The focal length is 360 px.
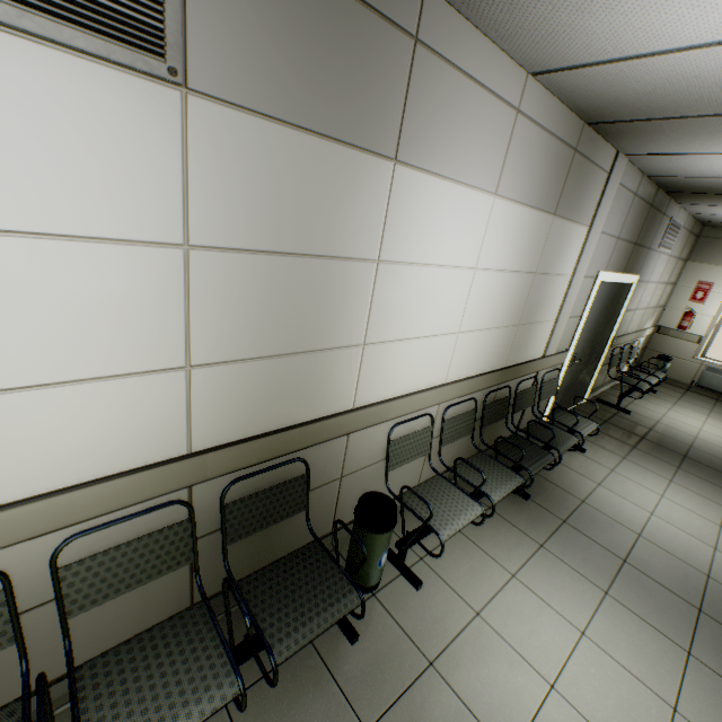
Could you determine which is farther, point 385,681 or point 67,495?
point 385,681

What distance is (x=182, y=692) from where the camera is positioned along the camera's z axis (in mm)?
1434

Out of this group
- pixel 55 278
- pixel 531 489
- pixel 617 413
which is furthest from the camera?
pixel 617 413

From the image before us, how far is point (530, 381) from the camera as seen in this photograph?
430 cm

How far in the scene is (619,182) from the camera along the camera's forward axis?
150 inches

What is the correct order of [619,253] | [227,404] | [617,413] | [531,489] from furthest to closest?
[617,413] > [619,253] > [531,489] > [227,404]

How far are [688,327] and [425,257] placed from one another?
335 inches

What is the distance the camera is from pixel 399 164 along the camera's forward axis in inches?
73.4

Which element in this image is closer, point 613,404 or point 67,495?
point 67,495

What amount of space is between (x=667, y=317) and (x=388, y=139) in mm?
9159

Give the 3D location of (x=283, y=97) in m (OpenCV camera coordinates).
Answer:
(-0.30, -1.01, 1.39)

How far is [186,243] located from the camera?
136 cm

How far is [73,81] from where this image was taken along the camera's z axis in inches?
40.2

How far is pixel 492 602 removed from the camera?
2.51 m

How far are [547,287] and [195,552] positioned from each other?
3.66m

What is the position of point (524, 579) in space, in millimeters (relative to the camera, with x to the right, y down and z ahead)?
(1232, 1650, 2729)

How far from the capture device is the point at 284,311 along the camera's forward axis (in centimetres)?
175

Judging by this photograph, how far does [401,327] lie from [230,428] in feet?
3.95

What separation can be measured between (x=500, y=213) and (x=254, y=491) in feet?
8.15

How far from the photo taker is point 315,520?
100 inches

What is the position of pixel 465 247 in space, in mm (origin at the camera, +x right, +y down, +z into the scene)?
(719, -781, 2488)

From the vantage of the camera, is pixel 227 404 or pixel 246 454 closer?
pixel 227 404

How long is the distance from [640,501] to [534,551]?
178 centimetres
